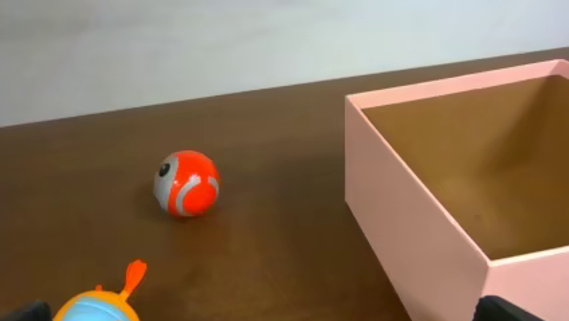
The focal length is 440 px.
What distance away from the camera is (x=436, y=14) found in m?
0.62

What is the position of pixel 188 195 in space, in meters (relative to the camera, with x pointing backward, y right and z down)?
(-0.373, -0.083, 0.030)

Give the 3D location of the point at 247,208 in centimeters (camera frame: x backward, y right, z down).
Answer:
(-40.2, -3.5, 4.5)

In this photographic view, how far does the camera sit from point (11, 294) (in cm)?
33.5

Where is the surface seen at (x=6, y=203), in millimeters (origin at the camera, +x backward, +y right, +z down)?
(-444, -293, 45)

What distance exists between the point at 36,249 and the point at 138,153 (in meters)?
0.16

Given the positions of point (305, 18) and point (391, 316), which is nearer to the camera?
point (391, 316)

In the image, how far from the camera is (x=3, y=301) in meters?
0.33

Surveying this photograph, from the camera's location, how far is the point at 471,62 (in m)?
0.65

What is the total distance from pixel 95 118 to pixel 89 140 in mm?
64

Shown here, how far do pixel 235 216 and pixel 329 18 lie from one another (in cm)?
33.4

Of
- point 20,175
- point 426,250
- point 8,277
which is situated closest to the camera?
point 426,250

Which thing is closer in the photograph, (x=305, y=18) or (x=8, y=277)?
(x=8, y=277)

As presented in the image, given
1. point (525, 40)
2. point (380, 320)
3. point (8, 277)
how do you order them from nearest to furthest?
1. point (380, 320)
2. point (8, 277)
3. point (525, 40)

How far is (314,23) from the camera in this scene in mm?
597

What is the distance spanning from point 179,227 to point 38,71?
1.134 feet

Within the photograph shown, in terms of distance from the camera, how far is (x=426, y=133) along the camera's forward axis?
0.37 m

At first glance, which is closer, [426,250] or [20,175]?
[426,250]

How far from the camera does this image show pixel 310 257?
1.130 ft

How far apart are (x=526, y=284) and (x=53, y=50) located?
582 mm

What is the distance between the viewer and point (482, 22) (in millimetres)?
632

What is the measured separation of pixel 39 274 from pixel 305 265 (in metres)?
0.22

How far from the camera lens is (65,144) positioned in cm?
54.6
